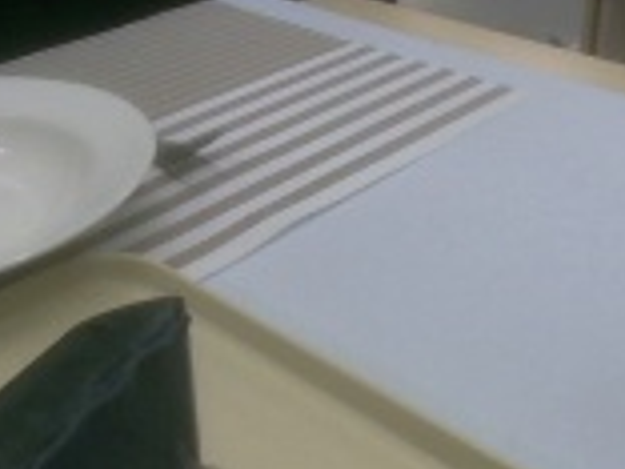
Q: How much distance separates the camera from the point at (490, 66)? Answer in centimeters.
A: Roughly 57.7 cm.
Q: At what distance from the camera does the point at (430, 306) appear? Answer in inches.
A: Maybe 14.0 in.
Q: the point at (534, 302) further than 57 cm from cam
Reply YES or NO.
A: NO
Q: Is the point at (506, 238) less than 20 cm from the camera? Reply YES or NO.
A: NO
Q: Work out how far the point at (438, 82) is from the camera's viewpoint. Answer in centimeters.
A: I'd estimate 55.9 cm.
